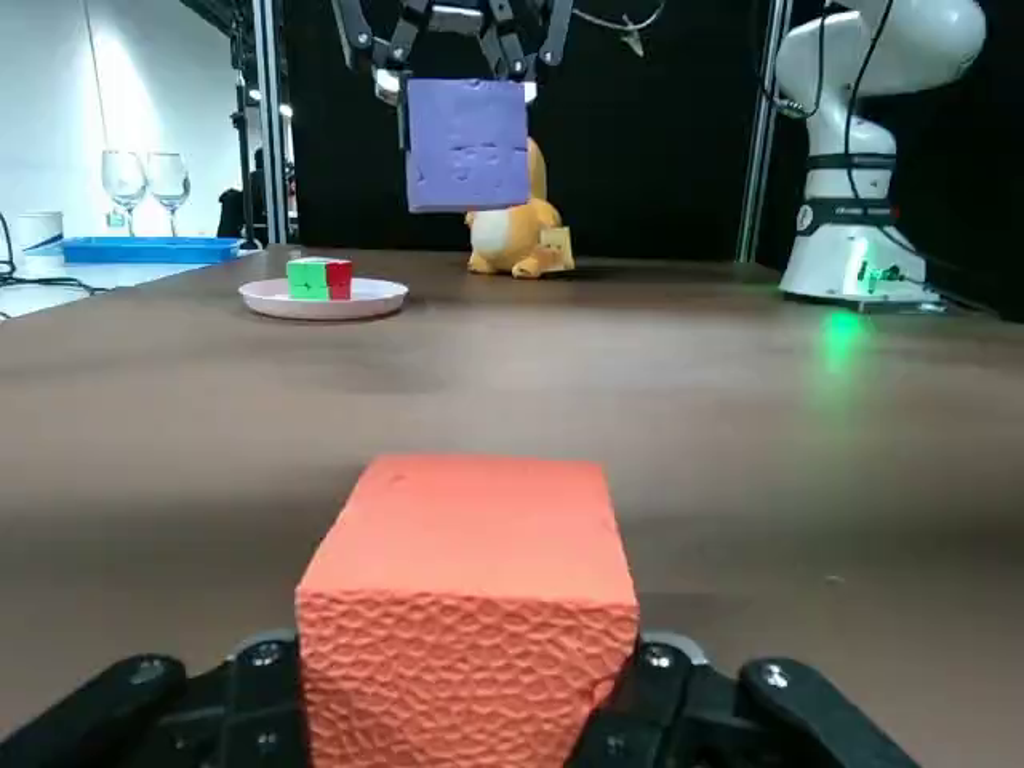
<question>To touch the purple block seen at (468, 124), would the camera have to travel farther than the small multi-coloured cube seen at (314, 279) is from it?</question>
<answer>no</answer>
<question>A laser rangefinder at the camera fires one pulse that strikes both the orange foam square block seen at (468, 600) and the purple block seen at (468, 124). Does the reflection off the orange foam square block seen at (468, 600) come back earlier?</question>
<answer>yes</answer>
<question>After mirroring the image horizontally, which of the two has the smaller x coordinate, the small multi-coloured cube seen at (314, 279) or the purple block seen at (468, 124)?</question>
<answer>the purple block</answer>
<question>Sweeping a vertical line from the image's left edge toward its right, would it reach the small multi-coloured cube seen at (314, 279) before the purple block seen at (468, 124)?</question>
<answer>yes</answer>
